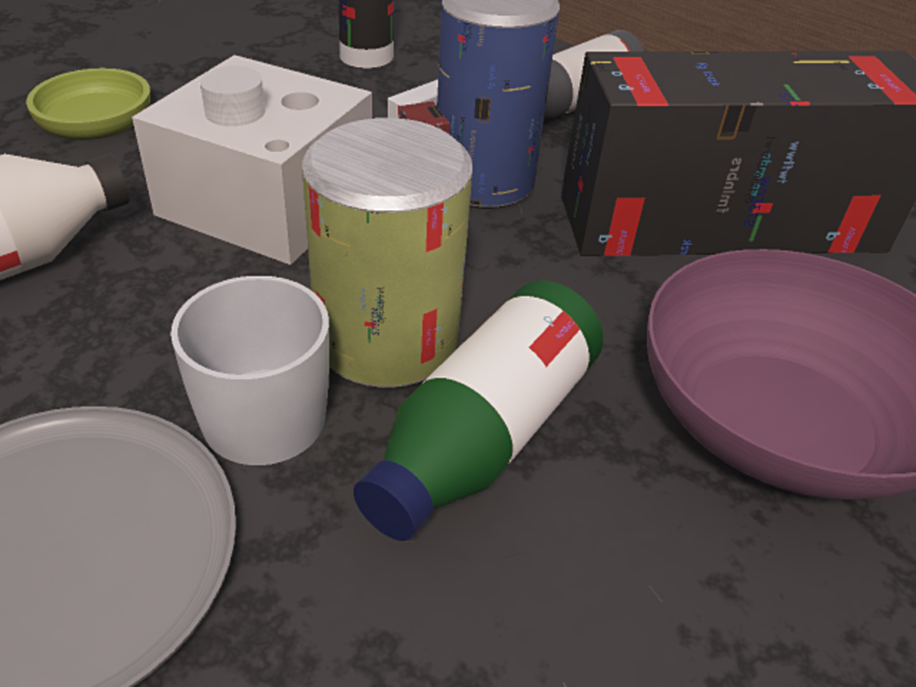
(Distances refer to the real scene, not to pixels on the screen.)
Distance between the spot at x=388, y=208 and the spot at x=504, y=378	0.085m
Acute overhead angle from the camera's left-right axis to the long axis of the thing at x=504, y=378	56°
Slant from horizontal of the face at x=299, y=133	0°
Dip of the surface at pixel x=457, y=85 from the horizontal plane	90°
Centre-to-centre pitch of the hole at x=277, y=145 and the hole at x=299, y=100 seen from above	0.053m
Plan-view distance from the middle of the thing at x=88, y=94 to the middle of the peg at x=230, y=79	0.173m
